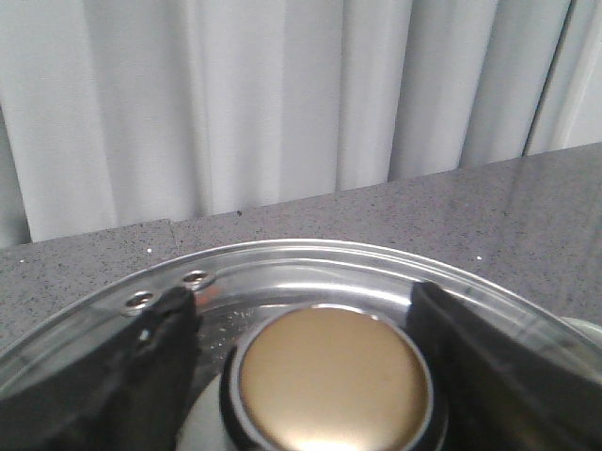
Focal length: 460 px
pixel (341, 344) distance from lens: 9.7 cm
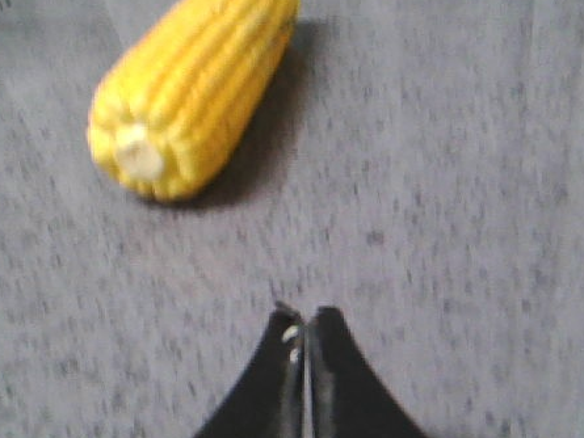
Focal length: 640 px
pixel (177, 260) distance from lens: 21.1 cm
